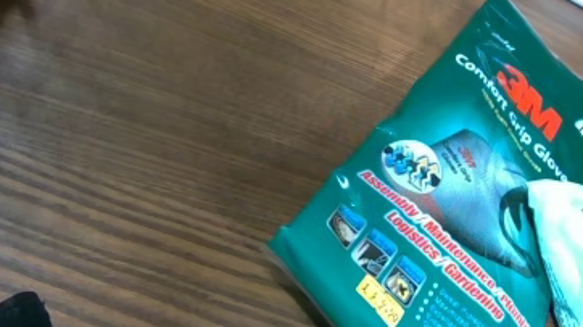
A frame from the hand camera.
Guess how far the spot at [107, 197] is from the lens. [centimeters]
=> 22.7 centimeters
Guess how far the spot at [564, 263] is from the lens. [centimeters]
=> 27.6 centimeters
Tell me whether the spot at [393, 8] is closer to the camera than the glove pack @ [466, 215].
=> No
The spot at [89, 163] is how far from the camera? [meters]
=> 0.230 meters
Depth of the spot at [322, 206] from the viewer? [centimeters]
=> 22.7 centimeters
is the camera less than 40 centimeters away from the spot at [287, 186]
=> Yes
